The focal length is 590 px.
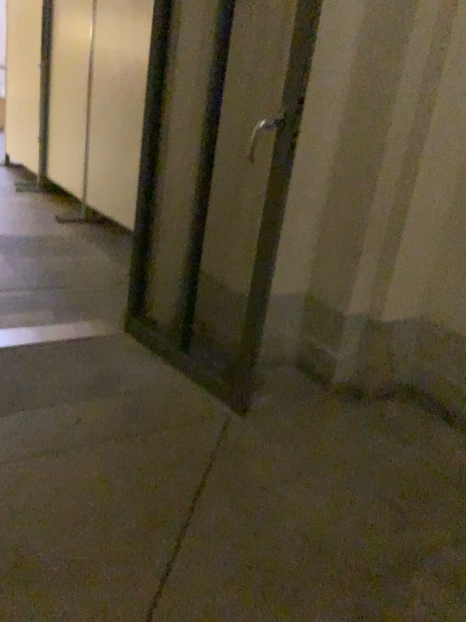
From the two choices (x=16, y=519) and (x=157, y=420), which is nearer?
(x=16, y=519)

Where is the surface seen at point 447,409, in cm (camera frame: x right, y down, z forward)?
(86, 39, 239)

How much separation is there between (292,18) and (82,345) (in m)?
1.50

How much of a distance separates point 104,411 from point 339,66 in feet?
5.00

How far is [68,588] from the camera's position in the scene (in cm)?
134

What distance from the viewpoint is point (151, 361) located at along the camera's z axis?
8.08ft

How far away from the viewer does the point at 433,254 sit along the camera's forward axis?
91.7 inches

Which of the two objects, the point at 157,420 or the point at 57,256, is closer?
the point at 157,420

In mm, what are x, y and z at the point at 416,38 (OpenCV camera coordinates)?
(630, -933, 2020)

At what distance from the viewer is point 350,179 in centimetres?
228

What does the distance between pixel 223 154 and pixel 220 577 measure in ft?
5.20

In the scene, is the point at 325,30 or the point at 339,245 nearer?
the point at 325,30

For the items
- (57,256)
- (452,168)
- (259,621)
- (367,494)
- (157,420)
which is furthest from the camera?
(57,256)

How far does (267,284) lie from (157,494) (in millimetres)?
784

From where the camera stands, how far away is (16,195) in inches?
195

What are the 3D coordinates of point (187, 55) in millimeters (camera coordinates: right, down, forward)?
(-190, -1068, 2454)

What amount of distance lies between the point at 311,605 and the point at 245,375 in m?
0.88

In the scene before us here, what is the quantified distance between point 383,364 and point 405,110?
986 millimetres

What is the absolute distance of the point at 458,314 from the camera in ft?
7.60

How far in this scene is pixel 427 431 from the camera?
7.33 ft

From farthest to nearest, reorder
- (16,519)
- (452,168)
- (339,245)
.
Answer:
(339,245)
(452,168)
(16,519)

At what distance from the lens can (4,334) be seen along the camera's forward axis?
2506 mm

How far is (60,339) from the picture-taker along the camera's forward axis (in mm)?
2528
